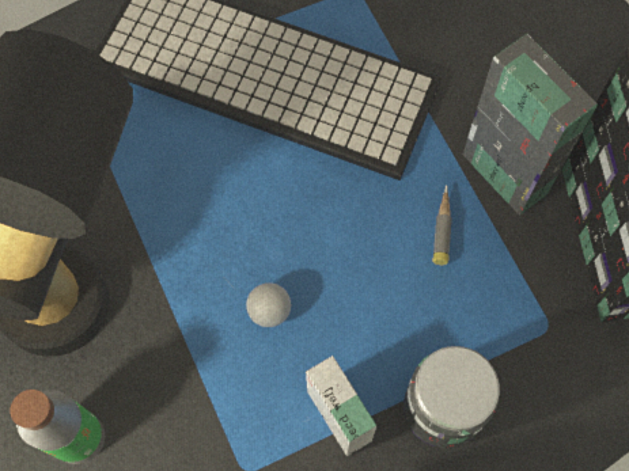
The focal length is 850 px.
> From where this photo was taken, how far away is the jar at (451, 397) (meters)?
0.712 m
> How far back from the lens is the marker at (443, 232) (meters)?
0.856 m
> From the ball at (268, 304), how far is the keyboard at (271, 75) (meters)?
0.268 m
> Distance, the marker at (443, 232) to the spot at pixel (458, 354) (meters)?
0.168 m
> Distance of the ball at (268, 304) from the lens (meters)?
0.802 m
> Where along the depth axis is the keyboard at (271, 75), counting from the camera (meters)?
0.929 m
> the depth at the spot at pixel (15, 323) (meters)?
0.806 m
